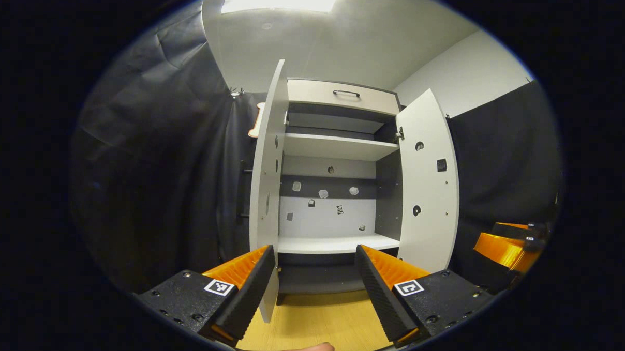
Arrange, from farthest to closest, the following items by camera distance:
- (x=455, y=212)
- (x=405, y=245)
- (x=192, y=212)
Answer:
(x=192, y=212), (x=405, y=245), (x=455, y=212)

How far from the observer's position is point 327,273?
0.638 meters

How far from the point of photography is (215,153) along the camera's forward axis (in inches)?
33.88

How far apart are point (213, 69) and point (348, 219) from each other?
1188 mm

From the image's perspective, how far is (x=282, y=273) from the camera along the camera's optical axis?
623 mm

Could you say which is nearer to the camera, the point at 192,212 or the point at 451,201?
the point at 451,201

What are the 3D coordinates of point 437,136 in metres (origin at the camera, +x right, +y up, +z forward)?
(0.346, 0.123, 0.349)

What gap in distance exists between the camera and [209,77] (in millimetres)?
589

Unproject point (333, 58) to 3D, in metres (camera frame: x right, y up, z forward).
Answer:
(0.234, 1.538, 1.454)

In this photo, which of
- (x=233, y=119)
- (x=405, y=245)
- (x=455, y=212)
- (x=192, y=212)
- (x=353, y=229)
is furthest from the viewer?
(x=233, y=119)

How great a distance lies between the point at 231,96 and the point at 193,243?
108.6cm

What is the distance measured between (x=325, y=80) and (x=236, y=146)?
0.692 metres

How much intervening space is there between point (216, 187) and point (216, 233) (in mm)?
325

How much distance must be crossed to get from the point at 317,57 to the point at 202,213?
203.5cm

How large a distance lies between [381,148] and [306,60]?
5.570ft

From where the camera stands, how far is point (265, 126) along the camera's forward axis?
0.297 metres

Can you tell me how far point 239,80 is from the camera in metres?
1.712

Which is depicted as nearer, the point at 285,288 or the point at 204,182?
the point at 285,288

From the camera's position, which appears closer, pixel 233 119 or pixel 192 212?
pixel 192 212

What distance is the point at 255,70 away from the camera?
157.6 cm

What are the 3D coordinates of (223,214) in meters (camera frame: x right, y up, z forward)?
(-0.535, -0.265, 0.872)

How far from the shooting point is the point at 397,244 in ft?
1.702

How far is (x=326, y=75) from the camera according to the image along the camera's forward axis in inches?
69.27
